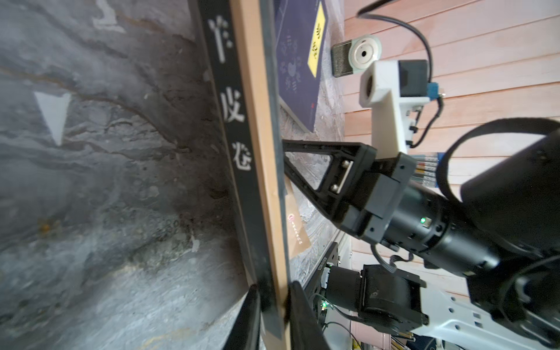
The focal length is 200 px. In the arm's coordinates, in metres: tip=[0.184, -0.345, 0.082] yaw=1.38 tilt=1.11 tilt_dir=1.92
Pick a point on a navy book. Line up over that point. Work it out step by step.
Navy book: at (300, 16)
Where the gripper would land: (187, 262)
Gap right in the image ~ 0.128 m
Gap up in the image ~ 0.228 m
Image right, in the arm's axes = (cos(yaw), sin(yaw)) = (cos(1.38), sin(1.38)) = (0.190, 0.982)
Image up, in the arm's axes = (-sin(yaw), cos(yaw)) = (-0.982, 0.190)
Move = gap right * image right + gap up * image up = 0.128 * (0.190, 0.982) + 0.228 * (-0.982, 0.190) = (-0.200, 0.169) m
Goal = tip + move = (0.184, -0.345) + (-0.200, 0.169) = (-0.016, -0.176) m
Distance to move = sqrt((-0.200)**2 + 0.169**2) = 0.262 m
Lined up before moving (within 0.02 m)? 0.262 >= 0.02, so no
